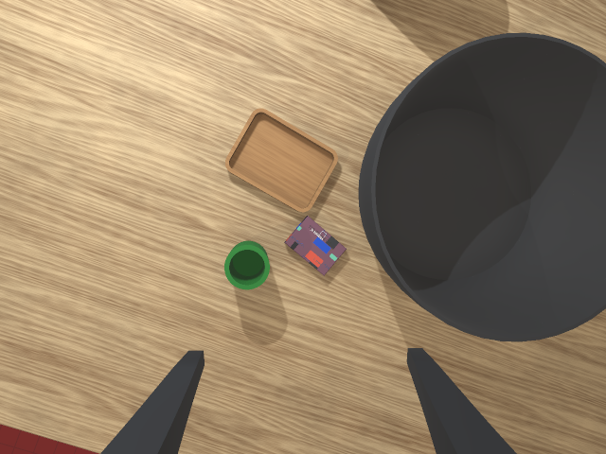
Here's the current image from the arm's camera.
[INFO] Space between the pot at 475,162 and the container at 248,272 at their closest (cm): 9.8 centimetres
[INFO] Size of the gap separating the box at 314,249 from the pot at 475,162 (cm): 2.9 centimetres
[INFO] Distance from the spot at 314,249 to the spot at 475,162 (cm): 21.3 centimetres
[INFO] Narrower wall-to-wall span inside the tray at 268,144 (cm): 6.9 centimetres
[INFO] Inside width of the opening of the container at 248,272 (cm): 3.5 centimetres
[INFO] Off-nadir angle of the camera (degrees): 6°
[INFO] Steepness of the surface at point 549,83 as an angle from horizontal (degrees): 82°
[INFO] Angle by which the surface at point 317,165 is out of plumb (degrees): 90°
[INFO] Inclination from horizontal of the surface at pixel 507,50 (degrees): 86°
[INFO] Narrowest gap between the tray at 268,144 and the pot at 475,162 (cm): 3.0 centimetres
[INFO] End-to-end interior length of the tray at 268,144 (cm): 9.8 centimetres
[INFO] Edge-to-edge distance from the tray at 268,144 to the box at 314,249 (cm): 0.5 centimetres
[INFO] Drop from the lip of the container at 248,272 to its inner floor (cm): 5.7 centimetres
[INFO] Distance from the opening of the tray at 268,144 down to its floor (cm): 1.1 centimetres
